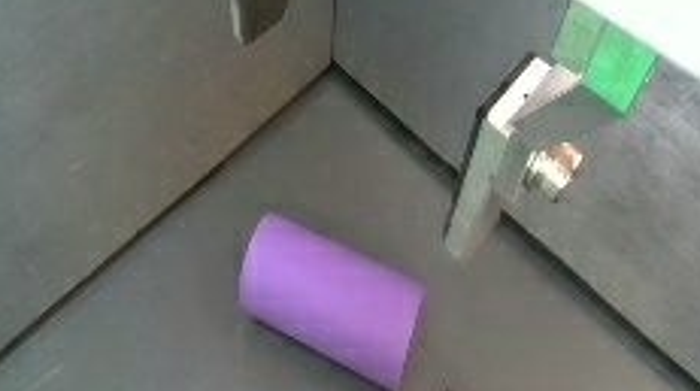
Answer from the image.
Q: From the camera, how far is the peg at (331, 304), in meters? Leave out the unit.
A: 0.26
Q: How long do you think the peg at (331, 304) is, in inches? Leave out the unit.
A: 4
